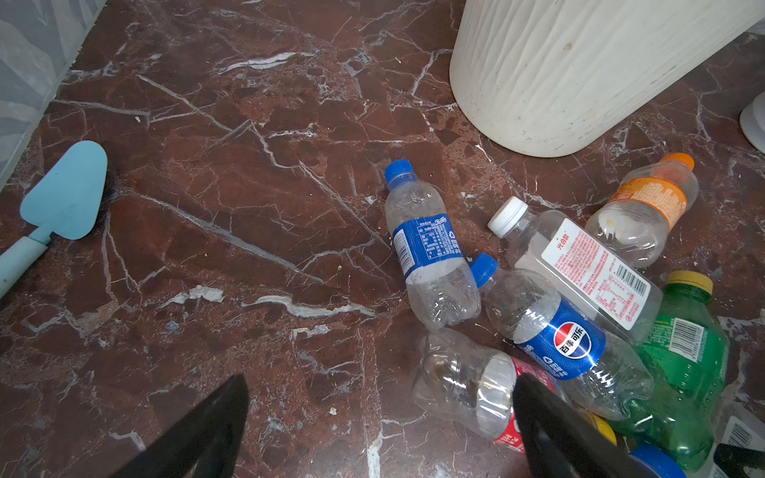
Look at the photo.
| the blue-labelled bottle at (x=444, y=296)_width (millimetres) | 53 |
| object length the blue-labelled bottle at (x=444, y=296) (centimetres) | 15.5 |
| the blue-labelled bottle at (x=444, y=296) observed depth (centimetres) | 21.2 |
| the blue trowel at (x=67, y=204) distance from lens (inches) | 10.2 |
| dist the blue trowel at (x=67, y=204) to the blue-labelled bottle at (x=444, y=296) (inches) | 14.3 |
